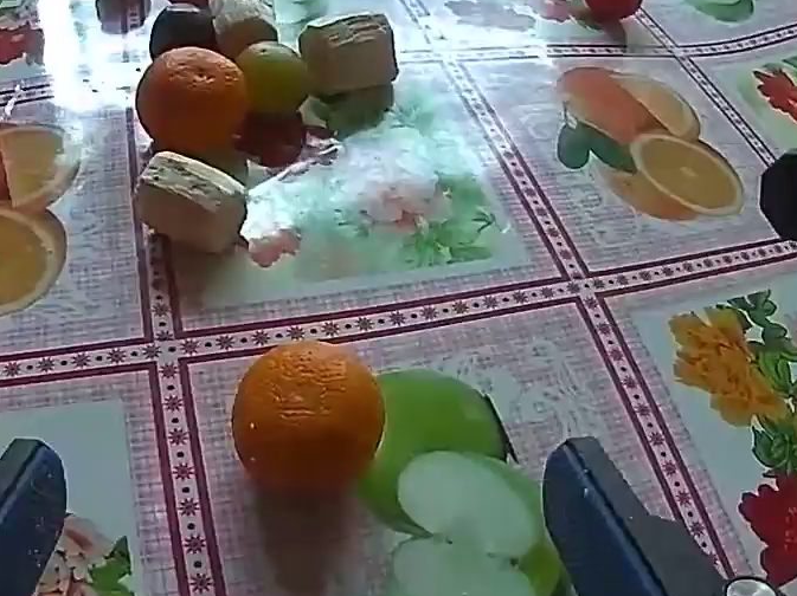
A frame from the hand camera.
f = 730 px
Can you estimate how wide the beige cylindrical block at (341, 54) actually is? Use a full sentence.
The real width of the beige cylindrical block at (341, 54) is roughly 34 mm.

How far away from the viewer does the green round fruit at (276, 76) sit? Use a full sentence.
The green round fruit at (276, 76) sits 245 mm from the camera.

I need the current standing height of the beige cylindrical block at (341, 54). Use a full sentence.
In this pose, the height of the beige cylindrical block at (341, 54) is 24 mm.

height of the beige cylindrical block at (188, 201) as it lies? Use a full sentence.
The beige cylindrical block at (188, 201) rises 23 mm from the work surface.

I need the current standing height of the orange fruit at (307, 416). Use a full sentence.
As it sits, the orange fruit at (307, 416) is 30 mm tall.

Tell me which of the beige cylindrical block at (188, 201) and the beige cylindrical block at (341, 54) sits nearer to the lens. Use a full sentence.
Weighing the beige cylindrical block at (188, 201) against the beige cylindrical block at (341, 54) for camera distance, the nearer is the beige cylindrical block at (188, 201).

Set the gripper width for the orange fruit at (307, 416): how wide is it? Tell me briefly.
For the orange fruit at (307, 416), the width is 33 mm.

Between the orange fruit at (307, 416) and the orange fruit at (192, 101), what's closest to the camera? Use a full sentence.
Measured from the camera, the closer of the orange fruit at (307, 416) and the orange fruit at (192, 101) is the orange fruit at (307, 416).

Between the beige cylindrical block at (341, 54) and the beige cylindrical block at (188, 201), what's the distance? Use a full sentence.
The beige cylindrical block at (341, 54) and the beige cylindrical block at (188, 201) are 92 mm apart.

